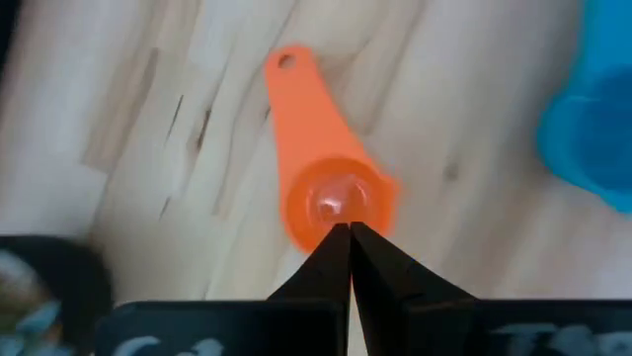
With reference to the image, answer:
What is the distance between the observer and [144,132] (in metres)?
0.206

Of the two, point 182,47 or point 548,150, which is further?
point 182,47

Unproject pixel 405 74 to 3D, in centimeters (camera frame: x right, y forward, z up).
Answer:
(5.0, 18.5, 6.2)

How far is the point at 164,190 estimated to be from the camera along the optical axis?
0.682 feet

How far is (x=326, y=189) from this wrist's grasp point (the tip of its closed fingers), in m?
0.055

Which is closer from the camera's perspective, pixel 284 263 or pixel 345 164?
pixel 345 164

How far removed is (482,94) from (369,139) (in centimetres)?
6.8

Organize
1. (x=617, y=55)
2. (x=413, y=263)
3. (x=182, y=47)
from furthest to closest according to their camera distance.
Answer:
1. (x=182, y=47)
2. (x=617, y=55)
3. (x=413, y=263)

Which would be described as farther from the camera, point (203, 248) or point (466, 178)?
point (203, 248)

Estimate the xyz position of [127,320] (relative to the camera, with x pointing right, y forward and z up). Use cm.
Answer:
(-2.1, 3.6, -1.6)

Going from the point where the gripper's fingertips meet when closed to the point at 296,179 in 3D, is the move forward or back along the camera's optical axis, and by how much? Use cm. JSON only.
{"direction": "forward", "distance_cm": 5.6}

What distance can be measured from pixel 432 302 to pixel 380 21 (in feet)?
0.563

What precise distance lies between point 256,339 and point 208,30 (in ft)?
0.669

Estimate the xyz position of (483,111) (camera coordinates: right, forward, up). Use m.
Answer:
(0.094, 0.182, 0.040)

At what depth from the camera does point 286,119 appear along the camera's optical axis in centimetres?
17.5

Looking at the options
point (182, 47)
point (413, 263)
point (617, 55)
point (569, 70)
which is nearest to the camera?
point (413, 263)

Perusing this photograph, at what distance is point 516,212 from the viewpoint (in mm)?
184

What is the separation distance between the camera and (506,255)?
0.186 metres

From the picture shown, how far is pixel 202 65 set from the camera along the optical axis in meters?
0.198

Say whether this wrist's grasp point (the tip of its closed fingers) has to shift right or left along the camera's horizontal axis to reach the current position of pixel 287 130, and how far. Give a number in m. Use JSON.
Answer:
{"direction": "left", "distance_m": 0.027}

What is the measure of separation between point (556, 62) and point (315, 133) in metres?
0.139

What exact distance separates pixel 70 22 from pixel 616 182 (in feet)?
1.076

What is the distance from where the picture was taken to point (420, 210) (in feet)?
0.624

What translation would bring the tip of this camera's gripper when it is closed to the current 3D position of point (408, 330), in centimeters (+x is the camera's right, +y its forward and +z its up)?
(0.5, -5.4, -0.7)

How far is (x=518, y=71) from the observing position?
0.583ft

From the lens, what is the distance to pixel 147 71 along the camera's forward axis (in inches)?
7.98
